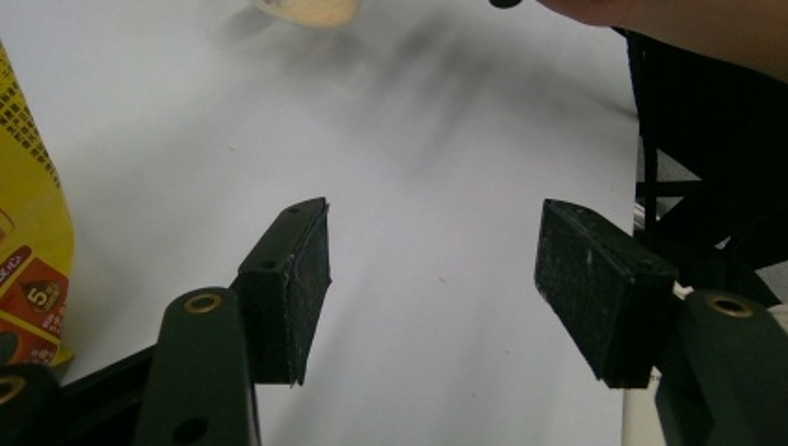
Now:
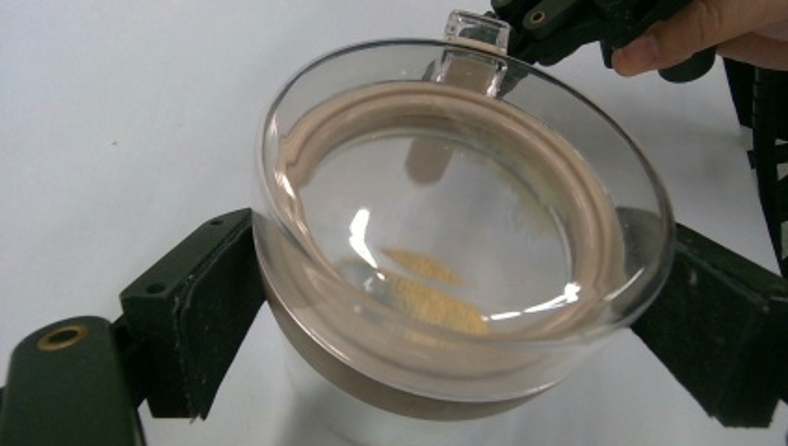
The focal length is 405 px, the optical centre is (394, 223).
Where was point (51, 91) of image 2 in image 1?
out of view
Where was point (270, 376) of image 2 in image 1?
[290, 147]
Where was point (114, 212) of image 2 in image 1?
[186, 24]
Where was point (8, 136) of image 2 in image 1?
out of view
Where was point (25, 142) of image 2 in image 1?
out of view
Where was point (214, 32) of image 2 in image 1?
out of view
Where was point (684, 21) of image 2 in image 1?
out of view
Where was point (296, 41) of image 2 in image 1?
out of view
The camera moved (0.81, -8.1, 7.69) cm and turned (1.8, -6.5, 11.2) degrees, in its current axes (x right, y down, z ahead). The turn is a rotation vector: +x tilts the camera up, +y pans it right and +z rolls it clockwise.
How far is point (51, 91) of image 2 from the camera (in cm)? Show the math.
In image 1: out of view, so can't triangulate
Depth by eye ≈ 20.7 cm
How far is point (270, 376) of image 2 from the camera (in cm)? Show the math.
In image 1: (290, 147)
Lens distortion: small
With the camera's turn undone = (290, 147) rotated by (-1.8, 6.5, -11.2) degrees = (327, 178)
Shift in y = 178 - 376 = -198 px
Pixels from centre = 178 - 223 = -45 px
Depth = (focal length * move down - pixels from centre * move ahead) / shift = (405 * (-8.1) - (-45) * 7.69) / (-198) = (-3280.5 - (-346.05)) / (-198) = -2934.45 / (-198) = 14.8 cm
